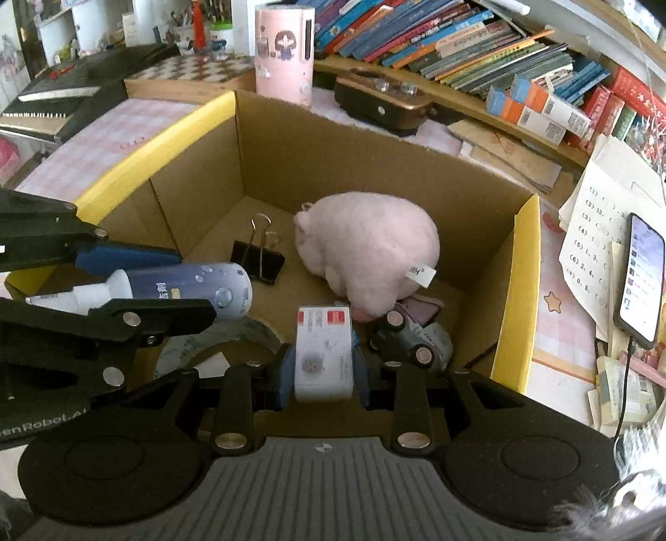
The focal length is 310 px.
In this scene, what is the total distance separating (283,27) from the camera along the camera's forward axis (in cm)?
30.2

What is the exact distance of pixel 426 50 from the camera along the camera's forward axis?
0.419 meters

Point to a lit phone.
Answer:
(641, 274)

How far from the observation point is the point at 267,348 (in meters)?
0.213

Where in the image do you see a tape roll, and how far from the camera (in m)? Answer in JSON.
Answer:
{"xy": [233, 333], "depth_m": 0.209}

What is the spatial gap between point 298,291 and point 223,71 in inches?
16.34

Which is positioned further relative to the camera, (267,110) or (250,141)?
(250,141)

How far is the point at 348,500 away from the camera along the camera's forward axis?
3.9 cm

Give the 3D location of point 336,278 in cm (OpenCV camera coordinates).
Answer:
(1.0, 0.1, 20.7)

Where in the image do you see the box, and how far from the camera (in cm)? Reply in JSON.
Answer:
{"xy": [515, 291], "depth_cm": 13.2}

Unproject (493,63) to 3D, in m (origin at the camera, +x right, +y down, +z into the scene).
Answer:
(0.293, -0.361, 0.375)

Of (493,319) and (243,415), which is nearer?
(243,415)

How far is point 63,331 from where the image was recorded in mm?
69

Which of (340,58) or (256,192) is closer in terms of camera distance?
(256,192)

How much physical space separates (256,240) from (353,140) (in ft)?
0.410

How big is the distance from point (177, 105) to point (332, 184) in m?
0.396

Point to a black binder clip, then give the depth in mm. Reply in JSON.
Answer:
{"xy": [258, 258], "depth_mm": 244}

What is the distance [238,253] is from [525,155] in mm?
454

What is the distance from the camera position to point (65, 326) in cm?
7.1

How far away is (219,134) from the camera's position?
22.0 cm

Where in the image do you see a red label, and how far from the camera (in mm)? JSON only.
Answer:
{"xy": [336, 318], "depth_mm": 155}

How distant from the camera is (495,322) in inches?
5.61

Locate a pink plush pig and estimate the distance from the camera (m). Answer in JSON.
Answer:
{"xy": [371, 241], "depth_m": 0.177}
